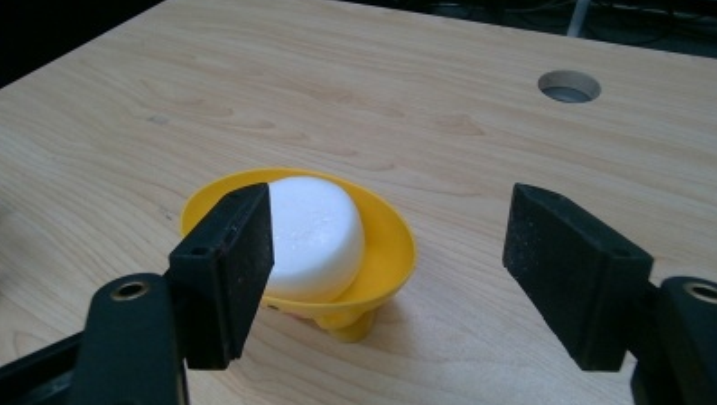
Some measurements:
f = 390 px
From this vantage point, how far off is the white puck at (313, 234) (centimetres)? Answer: 18.0 cm
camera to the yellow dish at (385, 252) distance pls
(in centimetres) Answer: 19.6 cm
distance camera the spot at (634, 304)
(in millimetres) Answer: 69 mm
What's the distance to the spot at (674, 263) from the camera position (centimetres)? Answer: 22.1 cm
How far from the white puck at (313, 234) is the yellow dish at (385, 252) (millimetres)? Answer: 39 mm
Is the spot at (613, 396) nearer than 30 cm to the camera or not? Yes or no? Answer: yes
